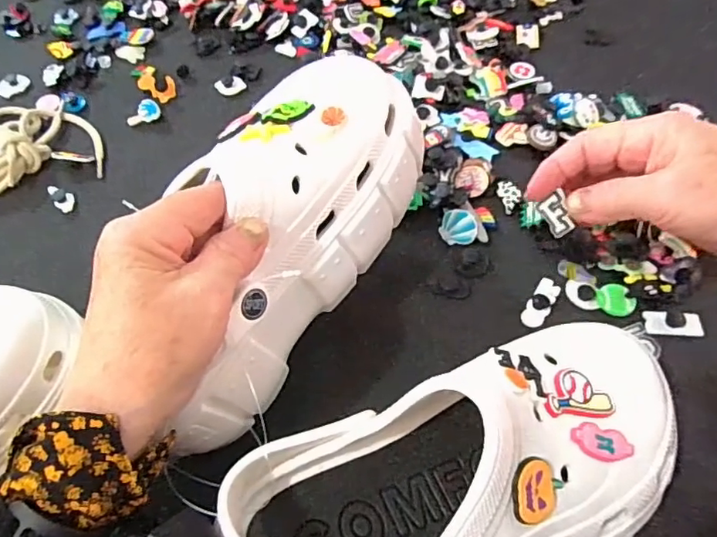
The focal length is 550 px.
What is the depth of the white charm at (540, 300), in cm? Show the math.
Edges: (554, 281), (525, 326)
True span ≈ 3.6 cm
Apparent span = sqrt((554 - 525)^2 + (326 - 281)^2) = 54 px
Depth = focal length * true span / apparent span = 550 * 3.6 / 54 = 36.7 cm
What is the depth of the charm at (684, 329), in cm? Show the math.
Edges: (643, 323), (703, 326)
True span ≈ 3.9 cm
Apparent span = sqrt((703 - 643)^2 + (326 - 323)^2) = 60 px
Depth = focal length * true span / apparent span = 550 * 3.9 / 60 = 35.8 cm
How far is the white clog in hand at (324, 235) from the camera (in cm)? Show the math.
Edges: (416, 108), (174, 444)
True span ≈ 22.1 cm
Apparent span = sqrt((416 - 174)^2 + (444 - 108)^2) = 414 px
Depth = focal length * true span / apparent span = 550 * 22.1 / 414 = 29.4 cm
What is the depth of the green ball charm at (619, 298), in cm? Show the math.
Edges: (596, 300), (636, 300)
True span ≈ 2.7 cm
Apparent span = 636 - 596 = 40 px
Depth = focal length * true span / apparent span = 550 * 2.7 / 40 = 37.1 cm
